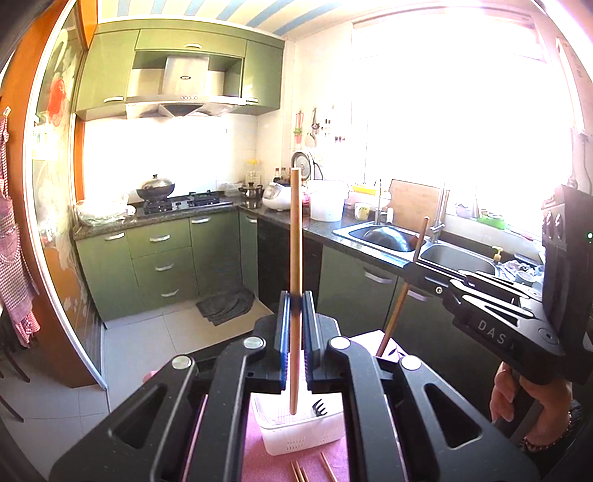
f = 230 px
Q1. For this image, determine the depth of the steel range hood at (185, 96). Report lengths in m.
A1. approximately 1.24 metres

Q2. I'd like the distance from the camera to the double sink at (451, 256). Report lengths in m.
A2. approximately 0.93 metres

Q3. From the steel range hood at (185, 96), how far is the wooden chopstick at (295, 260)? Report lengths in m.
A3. approximately 1.72 metres

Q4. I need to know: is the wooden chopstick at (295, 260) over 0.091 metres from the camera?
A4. yes

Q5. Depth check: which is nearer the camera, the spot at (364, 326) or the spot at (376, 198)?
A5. the spot at (364, 326)

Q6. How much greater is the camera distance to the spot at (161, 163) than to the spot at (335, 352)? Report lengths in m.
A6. approximately 1.59 metres

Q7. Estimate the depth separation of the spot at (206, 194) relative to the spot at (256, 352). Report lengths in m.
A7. approximately 1.76 metres

